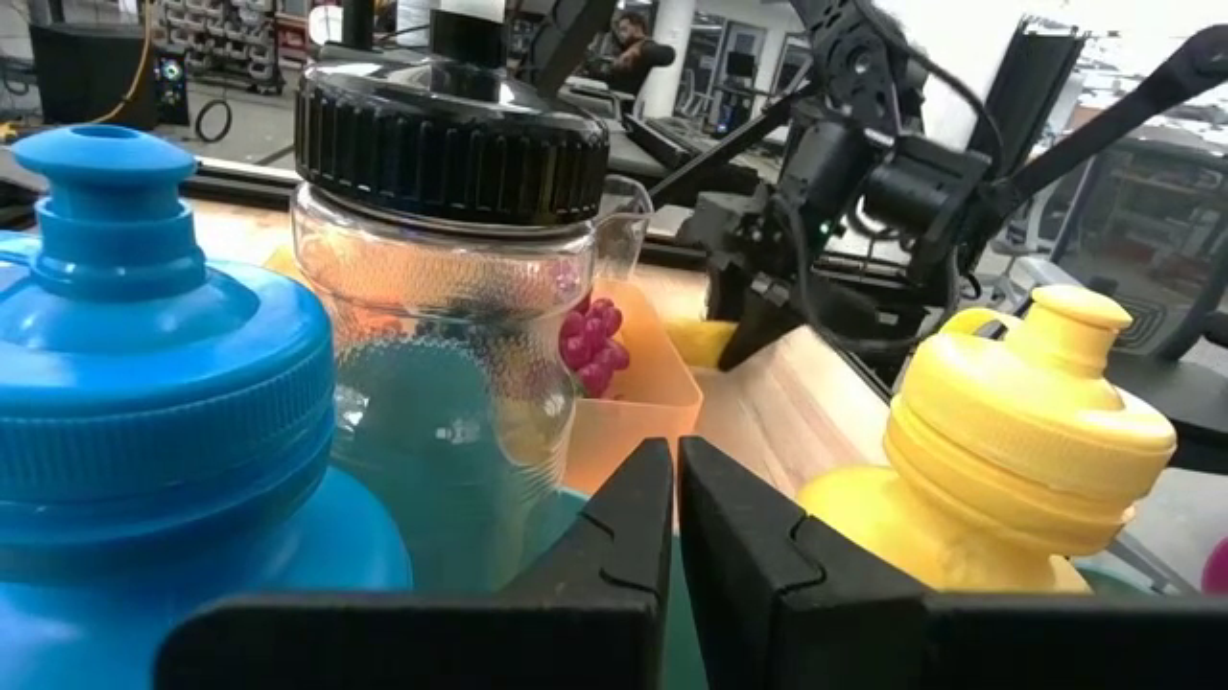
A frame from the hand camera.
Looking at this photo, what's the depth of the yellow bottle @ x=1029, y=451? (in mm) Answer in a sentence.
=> The depth of the yellow bottle @ x=1029, y=451 is 118 millimeters.
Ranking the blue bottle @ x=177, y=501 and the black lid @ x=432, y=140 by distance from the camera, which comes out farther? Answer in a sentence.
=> Of the blue bottle @ x=177, y=501 and the black lid @ x=432, y=140, the one with the larger depth is the black lid.
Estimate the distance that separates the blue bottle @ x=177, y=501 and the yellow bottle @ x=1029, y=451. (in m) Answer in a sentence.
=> The blue bottle @ x=177, y=501 and the yellow bottle @ x=1029, y=451 are 0.140 meters apart.
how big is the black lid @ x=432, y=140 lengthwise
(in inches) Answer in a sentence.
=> Lengthwise, the black lid @ x=432, y=140 comes in at around 2.4 inches.
